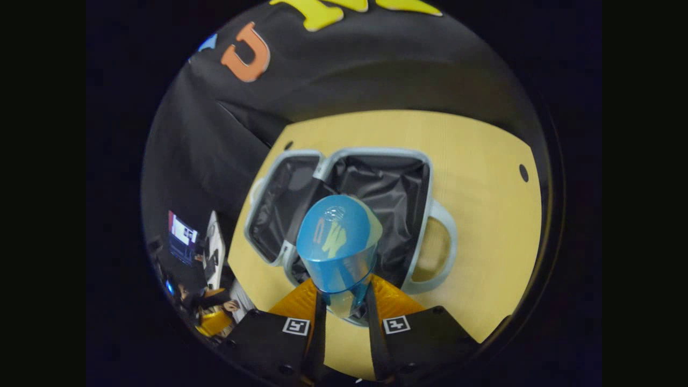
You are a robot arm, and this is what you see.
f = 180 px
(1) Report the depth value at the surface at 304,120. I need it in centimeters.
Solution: 53.1cm.
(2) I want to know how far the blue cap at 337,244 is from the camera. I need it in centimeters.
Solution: 7.1cm.
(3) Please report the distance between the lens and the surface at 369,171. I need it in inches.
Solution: 13.6in.
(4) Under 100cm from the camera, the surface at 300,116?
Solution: Yes.
